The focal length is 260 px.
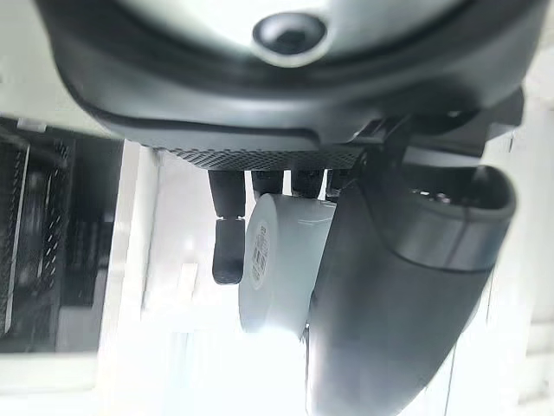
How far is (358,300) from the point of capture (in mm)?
70

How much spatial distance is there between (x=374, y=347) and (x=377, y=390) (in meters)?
0.014

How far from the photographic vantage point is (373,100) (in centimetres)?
5.5

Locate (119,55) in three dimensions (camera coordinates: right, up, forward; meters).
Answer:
(-0.030, 0.029, 0.047)

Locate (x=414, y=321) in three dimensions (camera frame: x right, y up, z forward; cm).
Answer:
(3.2, -2.6, 6.7)

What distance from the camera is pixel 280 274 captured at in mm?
102

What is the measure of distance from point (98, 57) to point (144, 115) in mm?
14

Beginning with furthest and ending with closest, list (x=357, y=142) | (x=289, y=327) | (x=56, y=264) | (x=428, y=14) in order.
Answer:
(x=56, y=264) → (x=289, y=327) → (x=357, y=142) → (x=428, y=14)

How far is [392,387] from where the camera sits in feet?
0.239

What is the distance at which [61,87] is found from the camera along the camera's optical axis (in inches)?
25.69

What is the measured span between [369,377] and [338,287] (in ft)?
0.086

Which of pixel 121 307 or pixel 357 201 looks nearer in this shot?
pixel 357 201

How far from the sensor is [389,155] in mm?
60

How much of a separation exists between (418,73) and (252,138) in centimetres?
3.9

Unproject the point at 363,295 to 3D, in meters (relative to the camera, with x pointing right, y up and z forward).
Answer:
(0.020, -0.020, 0.069)

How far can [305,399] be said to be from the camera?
87mm

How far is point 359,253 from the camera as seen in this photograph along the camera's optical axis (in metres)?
0.069

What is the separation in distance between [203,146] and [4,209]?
85.8cm

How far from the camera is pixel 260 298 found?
0.110 m

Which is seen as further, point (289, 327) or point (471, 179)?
point (289, 327)

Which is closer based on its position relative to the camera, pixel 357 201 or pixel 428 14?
pixel 428 14

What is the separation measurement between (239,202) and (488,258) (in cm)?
11.7

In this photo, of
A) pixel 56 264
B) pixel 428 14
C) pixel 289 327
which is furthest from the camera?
pixel 56 264
